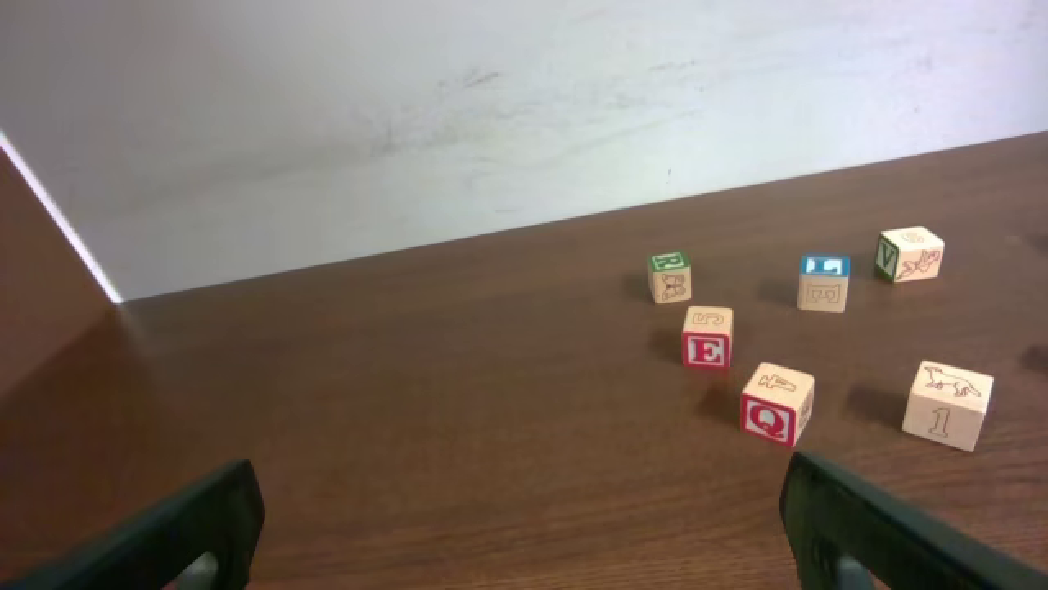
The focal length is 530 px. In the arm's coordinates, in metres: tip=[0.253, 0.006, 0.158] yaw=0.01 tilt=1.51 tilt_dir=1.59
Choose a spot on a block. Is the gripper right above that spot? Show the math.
Block: pixel (947, 403)
Where the gripper would land: below the picture
Error right in the picture ~ 0.189 m
Error up in the picture ~ 0.136 m
Picture right, in the arm's axes = (cos(yaw), sin(yaw)) = (cos(0.01), sin(0.01)) = (1.000, 0.010)
Picture up, in the arm's axes = (-sin(yaw), cos(yaw)) = (-0.010, 1.000)
Move = error right * picture right + error up * picture up = 0.189 * (1.000, 0.010) + 0.136 * (-0.010, 1.000) = (0.188, 0.138) m
Goal = tip + move = (0.253, 0.006) + (0.188, 0.138) = (0.441, 0.144) m
Length of the move = sqrt(0.188**2 + 0.138**2) = 0.233 m
Lined up (within 0.02 m)? 0.233 >= 0.02, so no
